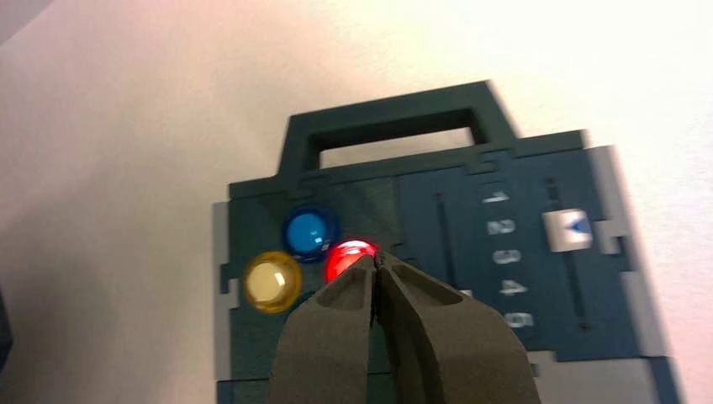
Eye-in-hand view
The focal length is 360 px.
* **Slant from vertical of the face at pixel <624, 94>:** 90°
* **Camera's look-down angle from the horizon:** 74°
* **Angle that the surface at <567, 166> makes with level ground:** 1°
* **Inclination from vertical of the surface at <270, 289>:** 83°
